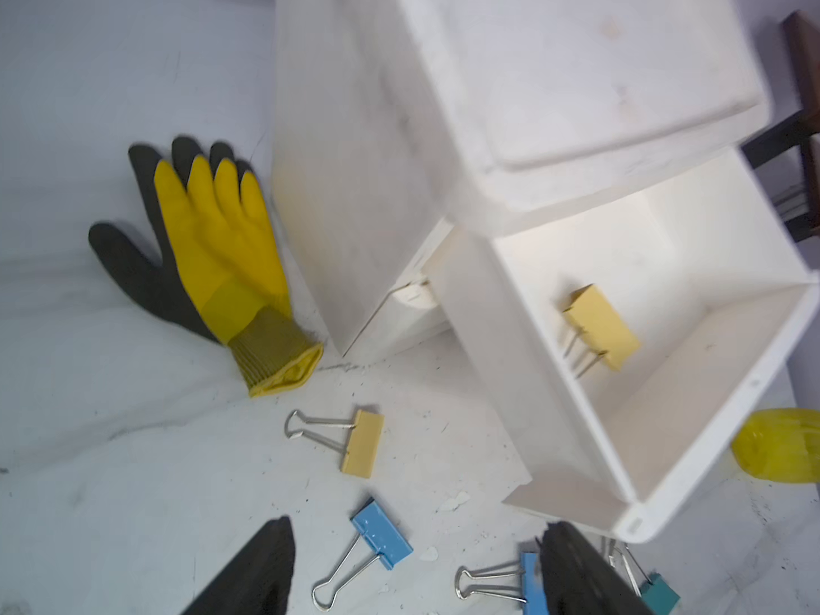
the blue binder clip at (x=377, y=530) approach depth from the gripper tips ... 147 mm
lateral correction for the blue binder clip at (x=377, y=530) ... left
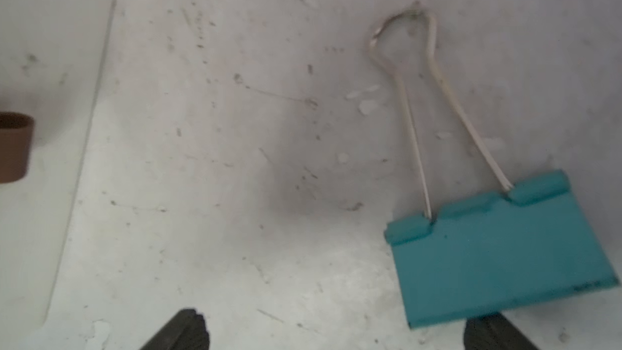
lateral correction for the teal binder clip at (x=509, y=249) ... right
